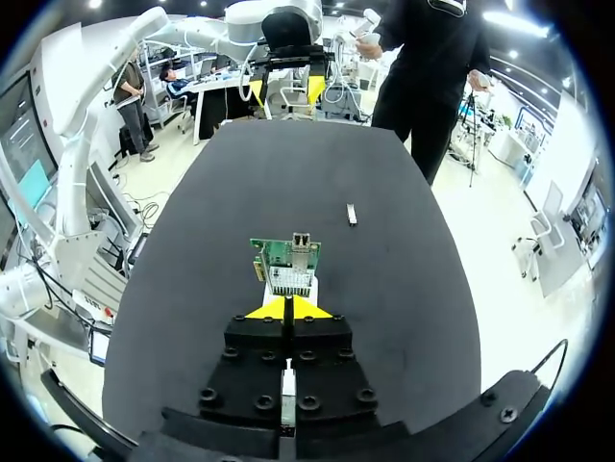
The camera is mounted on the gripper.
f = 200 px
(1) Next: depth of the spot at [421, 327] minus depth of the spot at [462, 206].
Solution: -130.6 cm
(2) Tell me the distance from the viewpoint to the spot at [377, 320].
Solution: 25.9 cm
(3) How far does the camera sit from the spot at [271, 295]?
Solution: 27.6 cm
